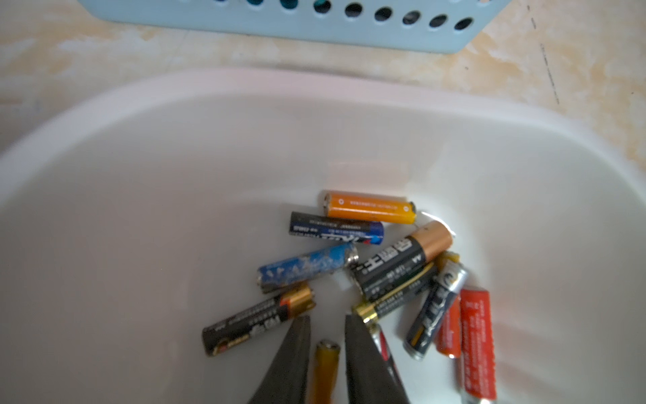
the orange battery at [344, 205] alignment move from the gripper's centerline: Right by 0.8 cm and up by 3.9 cm
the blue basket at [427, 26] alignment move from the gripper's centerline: Right by 5.1 cm and up by 10.9 cm
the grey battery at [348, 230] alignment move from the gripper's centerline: Right by 1.0 cm and up by 3.0 cm
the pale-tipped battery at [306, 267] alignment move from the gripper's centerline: Left by 0.9 cm and up by 2.0 cm
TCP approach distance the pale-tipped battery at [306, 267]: 1.3 cm
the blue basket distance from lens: 11.5 cm
